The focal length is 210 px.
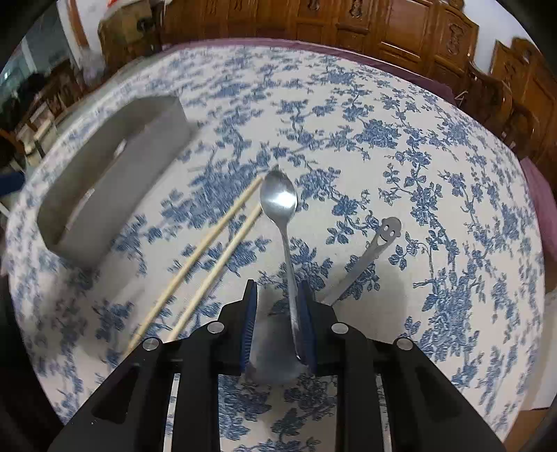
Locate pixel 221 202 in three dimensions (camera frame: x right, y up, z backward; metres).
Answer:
(-0.048, 0.028, -0.179)

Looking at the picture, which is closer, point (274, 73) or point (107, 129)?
point (107, 129)

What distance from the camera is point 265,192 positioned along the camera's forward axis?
0.17 metres

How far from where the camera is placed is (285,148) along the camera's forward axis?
20.5cm

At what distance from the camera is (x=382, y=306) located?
0.14 m

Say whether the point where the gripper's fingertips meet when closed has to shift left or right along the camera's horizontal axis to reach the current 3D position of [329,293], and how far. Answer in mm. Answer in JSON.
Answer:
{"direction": "right", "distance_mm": 35}

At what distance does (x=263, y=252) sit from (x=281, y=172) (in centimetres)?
7.9

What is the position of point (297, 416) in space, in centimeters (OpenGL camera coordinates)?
(1.3, -12.1, -10.4)

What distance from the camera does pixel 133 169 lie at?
0.16 metres

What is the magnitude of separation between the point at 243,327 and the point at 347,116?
262mm

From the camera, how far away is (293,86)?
0.898ft

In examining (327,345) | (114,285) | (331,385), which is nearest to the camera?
(327,345)

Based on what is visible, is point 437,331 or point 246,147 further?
point 246,147

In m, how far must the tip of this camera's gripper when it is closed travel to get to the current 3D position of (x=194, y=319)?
0.07

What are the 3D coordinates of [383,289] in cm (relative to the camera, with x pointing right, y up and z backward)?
(7.8, -4.0, -14.0)

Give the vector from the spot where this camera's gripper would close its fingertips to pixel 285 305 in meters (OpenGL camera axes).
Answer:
(0.004, -0.011, -0.010)

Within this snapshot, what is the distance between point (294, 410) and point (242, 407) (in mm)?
35

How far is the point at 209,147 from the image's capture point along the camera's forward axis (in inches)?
8.35

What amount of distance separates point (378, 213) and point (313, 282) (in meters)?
0.08

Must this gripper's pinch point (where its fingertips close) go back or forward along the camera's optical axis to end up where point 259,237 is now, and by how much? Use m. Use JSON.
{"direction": "forward", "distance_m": 0.034}

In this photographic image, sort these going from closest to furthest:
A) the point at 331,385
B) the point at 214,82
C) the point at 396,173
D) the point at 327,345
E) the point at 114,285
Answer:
the point at 327,345 < the point at 331,385 < the point at 114,285 < the point at 396,173 < the point at 214,82

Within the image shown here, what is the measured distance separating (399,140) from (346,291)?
0.650ft

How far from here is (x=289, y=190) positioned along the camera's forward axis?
0.17 m

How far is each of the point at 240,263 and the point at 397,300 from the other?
121mm

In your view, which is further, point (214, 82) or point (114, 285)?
point (214, 82)

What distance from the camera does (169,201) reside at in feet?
0.60

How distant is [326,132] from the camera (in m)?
0.22
